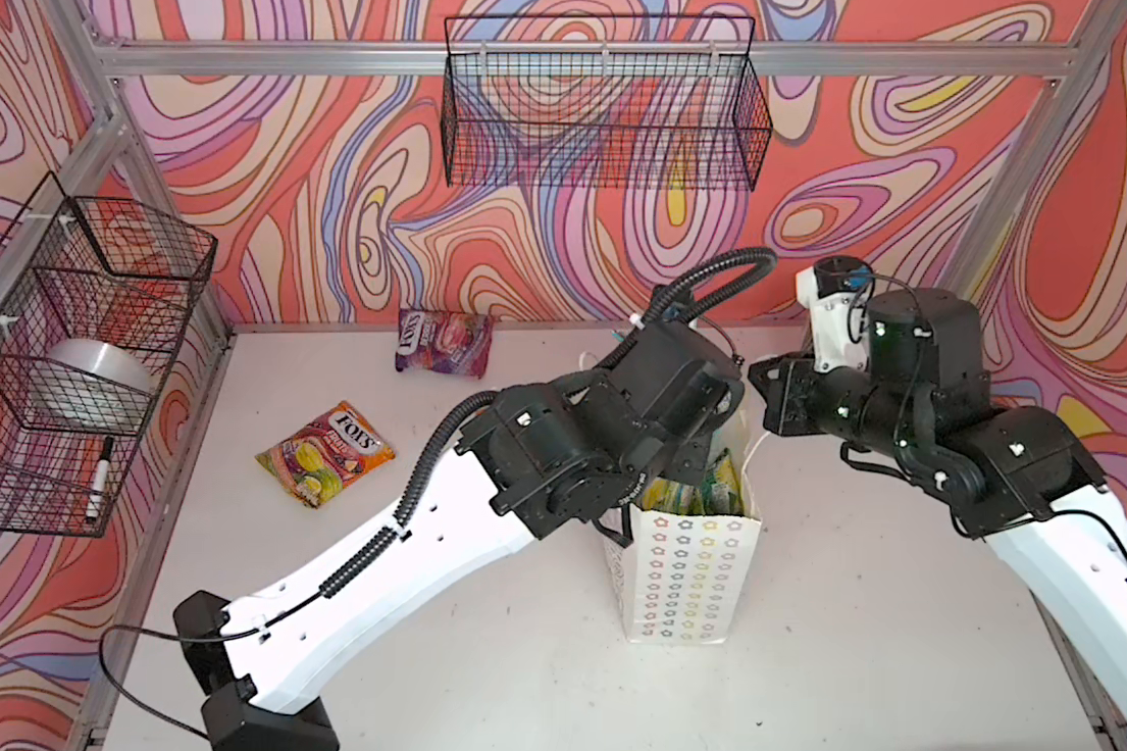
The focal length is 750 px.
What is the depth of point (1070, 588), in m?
0.443
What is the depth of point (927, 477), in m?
0.495
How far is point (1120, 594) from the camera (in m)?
0.429
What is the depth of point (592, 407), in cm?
48.1
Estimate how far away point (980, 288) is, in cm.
117.2
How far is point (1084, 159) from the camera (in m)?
0.957
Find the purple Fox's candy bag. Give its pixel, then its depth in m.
(465, 348), 1.175 m
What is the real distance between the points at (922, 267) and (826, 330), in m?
0.723
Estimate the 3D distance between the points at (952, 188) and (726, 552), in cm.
72.4
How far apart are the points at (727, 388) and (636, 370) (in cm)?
5.9
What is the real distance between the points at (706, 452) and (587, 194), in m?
0.637
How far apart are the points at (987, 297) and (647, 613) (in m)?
0.755
